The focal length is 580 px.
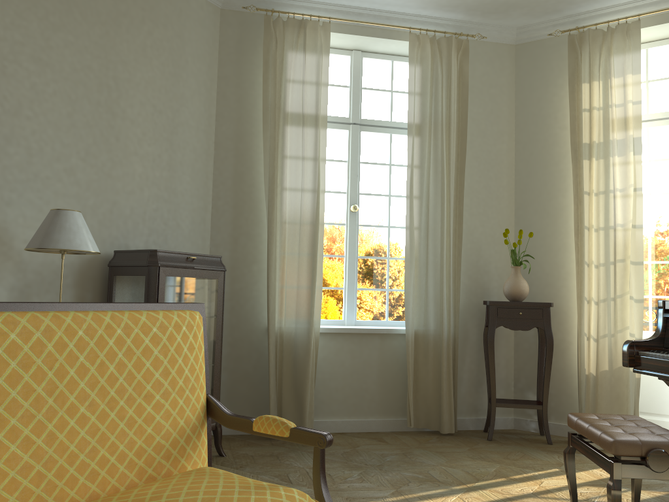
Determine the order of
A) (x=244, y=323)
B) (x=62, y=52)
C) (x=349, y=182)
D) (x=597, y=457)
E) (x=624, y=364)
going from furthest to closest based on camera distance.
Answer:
(x=349, y=182), (x=244, y=323), (x=62, y=52), (x=624, y=364), (x=597, y=457)

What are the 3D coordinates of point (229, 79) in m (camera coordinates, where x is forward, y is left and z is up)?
(4.82, 0.87, 1.43)

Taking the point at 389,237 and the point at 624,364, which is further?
the point at 389,237

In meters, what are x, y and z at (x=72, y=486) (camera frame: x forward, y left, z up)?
(1.57, 0.71, -0.64)

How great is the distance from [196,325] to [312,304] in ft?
8.26

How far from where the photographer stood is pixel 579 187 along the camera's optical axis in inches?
191

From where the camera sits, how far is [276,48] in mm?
4715

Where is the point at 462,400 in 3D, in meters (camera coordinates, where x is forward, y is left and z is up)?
(5.03, -1.11, -1.30)

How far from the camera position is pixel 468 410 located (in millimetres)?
5039

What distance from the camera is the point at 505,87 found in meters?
5.33

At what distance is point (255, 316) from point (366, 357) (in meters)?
0.99

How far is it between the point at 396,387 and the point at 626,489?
190 centimetres

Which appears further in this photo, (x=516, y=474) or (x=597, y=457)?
(x=516, y=474)

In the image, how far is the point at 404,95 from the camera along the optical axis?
5.46 meters

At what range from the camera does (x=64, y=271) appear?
3.64m

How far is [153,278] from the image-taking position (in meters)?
3.56

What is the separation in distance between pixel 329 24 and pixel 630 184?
110 inches

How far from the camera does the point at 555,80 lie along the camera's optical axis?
515cm

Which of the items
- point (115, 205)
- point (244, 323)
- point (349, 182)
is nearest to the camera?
point (115, 205)

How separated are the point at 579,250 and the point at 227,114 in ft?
10.2

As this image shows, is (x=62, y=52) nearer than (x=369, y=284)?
Yes

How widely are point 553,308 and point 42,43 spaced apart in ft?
14.2

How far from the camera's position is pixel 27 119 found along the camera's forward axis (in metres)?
3.47
